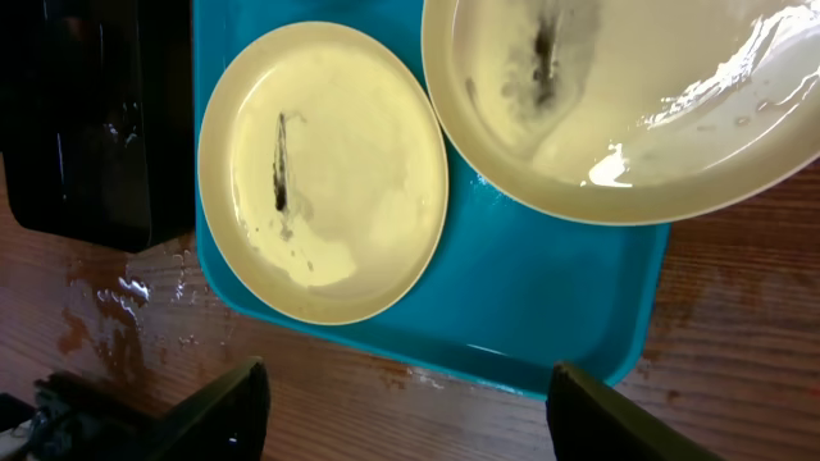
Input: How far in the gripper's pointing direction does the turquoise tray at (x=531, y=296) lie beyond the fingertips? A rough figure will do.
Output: 5 inches.
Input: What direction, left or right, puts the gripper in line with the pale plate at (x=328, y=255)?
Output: Left.
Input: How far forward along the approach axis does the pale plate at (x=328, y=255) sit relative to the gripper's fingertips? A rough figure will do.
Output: 7 inches.
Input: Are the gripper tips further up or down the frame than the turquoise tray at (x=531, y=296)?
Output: Down.
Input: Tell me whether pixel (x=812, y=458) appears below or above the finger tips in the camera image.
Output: Below.
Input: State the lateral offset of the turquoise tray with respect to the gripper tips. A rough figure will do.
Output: Right: 3 inches.
